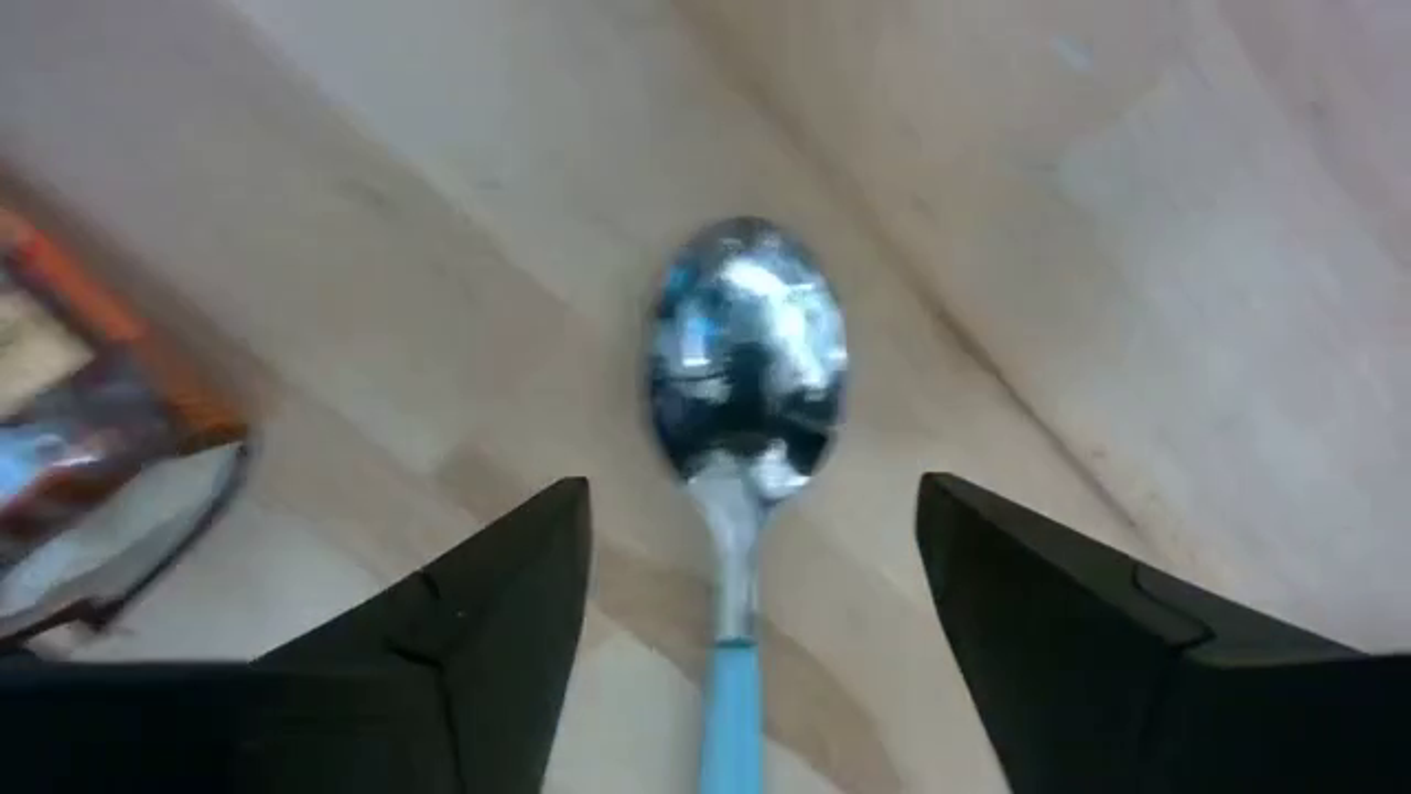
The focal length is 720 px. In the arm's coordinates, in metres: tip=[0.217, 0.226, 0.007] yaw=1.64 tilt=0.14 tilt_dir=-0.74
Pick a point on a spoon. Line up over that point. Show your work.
Spoon: pixel (741, 420)
Going straight down, the gripper lands at: (771, 494)
Offset right in the picture ~ -0.005 m
Offset up in the picture ~ 0.013 m
Picture right, in the arm's axes = (cos(yaw), sin(yaw)) = (cos(1.64), sin(1.64)) = (-0.069, 0.998)
Picture up, in the arm's axes = (-sin(yaw), cos(yaw)) = (-0.998, -0.069)
Move = offset right * picture right + offset up * picture up = -0.005 * (-0.069, 0.998) + 0.013 * (-0.998, -0.069) = (-0.013, -0.006) m
Goal = tip + move = (0.217, 0.226) + (-0.013, -0.006) = (0.204, 0.220) m
Distance to move = sqrt((-0.013)**2 + (-0.006)**2) = 0.014 m
Lined up to begin with (within 0.02 m)? 0.014 < 0.02, so yes
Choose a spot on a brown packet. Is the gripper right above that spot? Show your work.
Brown packet: pixel (100, 477)
Going straight down, the gripper lands at: (771, 494)
Offset right in the picture ~ -0.094 m
Offset up in the picture ~ 0.009 m
Picture right, in the arm's axes = (cos(yaw), sin(yaw)) = (cos(1.64), sin(1.64)) = (-0.069, 0.998)
Picture up, in the arm's axes = (-sin(yaw), cos(yaw)) = (-0.998, -0.069)
Move = offset right * picture right + offset up * picture up = -0.094 * (-0.069, 0.998) + 0.009 * (-0.998, -0.069) = (-0.002, -0.094) m
Goal = tip + move = (0.217, 0.226) + (-0.002, -0.094) = (0.215, 0.132) m
Distance to move = sqrt((-0.002)**2 + (-0.094)**2) = 0.094 m
Lined up (within 0.02 m)? 0.094 >= 0.02, so no
